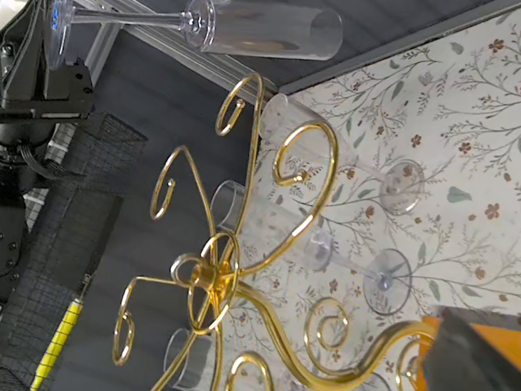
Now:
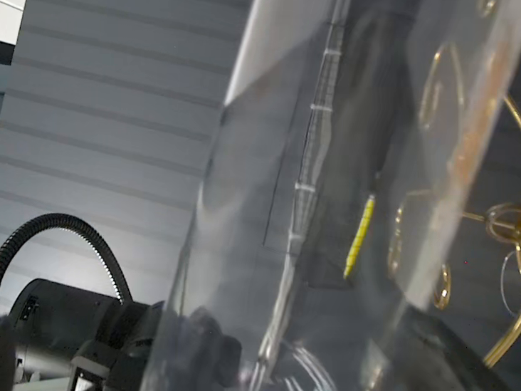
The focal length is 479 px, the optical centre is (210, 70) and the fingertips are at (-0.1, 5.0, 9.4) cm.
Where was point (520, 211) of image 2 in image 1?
[196, 260]
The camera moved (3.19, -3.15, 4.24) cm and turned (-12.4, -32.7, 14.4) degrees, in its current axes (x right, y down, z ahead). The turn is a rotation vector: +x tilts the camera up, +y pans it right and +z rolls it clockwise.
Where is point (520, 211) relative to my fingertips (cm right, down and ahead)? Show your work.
Match in image 1: (196, 260)
Lens distortion: small, but non-square pixels can throw off triangulation
Depth ≈ 20.9 cm
Right of the camera ≈ 13.6 cm
Down from the camera ≈ 5.8 cm
From the fingertips = (right, down, depth) - fingertips = (13.6, 5.8, 20.9) - (-0.1, 5.0, 9.4) = (13.7, 0.8, 11.5) cm
Between the fingers? no
